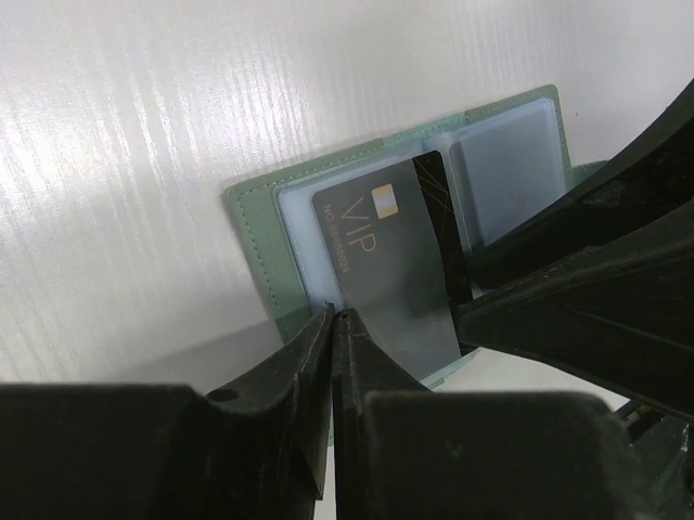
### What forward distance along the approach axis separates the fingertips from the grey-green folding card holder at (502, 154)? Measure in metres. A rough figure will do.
Approx. 0.07 m.

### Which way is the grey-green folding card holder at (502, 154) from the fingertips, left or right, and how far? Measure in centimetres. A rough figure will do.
I'd say 7 cm right.

